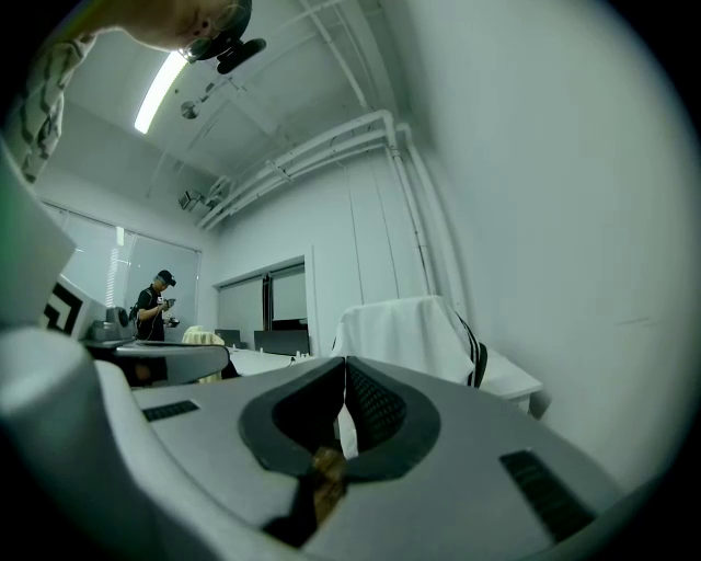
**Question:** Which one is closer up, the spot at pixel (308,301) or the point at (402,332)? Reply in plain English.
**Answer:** The point at (402,332), by the look of it.

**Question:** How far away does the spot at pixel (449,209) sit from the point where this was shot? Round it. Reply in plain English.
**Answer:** Roughly 4 ft from the viewpoint.

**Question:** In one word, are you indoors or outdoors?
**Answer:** Indoors

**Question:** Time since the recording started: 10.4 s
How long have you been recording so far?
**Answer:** You have been recording for 10.4 seconds.

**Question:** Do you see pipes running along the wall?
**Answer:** Yes, there are pipes running along the wall.

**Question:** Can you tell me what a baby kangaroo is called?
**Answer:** A joey

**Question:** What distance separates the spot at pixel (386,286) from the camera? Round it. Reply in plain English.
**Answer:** Its depth is about 4 ft.

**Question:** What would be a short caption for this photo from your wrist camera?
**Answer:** Gripper view of a white-walled room

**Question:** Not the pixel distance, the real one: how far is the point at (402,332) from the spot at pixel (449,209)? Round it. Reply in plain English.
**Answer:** Approximately 4 ft.

